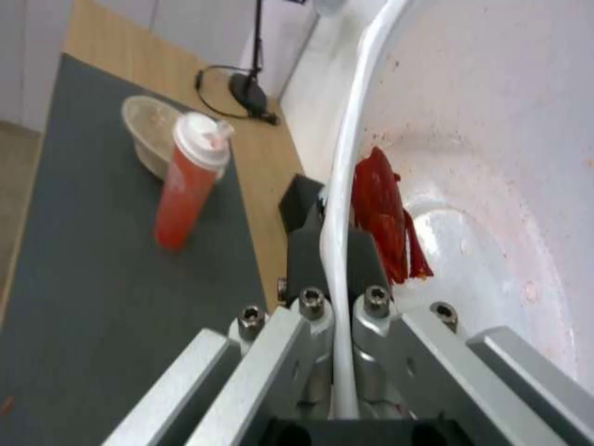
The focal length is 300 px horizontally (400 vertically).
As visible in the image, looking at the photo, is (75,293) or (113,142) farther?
(113,142)

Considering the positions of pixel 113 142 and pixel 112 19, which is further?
pixel 112 19

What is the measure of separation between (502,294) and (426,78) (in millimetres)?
116

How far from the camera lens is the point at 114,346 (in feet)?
1.402

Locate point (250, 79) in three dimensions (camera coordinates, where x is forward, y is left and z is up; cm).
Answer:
(103.2, 15.5, 36.9)

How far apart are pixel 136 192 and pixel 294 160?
21.60 inches

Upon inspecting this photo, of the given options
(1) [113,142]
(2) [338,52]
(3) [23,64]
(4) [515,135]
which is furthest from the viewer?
(3) [23,64]

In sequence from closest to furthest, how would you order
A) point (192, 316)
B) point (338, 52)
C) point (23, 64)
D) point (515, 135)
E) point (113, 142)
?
point (515, 135), point (192, 316), point (113, 142), point (338, 52), point (23, 64)

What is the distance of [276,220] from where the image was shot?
0.794 metres

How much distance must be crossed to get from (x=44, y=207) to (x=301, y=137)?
2.489ft

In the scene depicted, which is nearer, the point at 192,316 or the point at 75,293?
the point at 75,293

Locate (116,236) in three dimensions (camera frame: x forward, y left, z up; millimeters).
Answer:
(513, 308, -19)

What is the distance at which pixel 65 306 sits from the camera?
41.8 cm

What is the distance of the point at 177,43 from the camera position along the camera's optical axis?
1328 mm

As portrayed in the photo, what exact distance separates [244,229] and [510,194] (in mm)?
573

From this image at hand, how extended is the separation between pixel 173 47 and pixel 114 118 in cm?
37.9

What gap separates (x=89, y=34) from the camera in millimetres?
745

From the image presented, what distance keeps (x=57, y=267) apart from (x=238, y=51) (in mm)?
1206

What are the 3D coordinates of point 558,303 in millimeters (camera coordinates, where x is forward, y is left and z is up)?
(189, -168, -39)

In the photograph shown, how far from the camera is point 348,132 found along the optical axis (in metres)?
0.111

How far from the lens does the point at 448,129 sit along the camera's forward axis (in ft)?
0.603

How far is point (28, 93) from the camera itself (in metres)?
1.269

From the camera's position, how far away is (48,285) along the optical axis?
0.419 meters
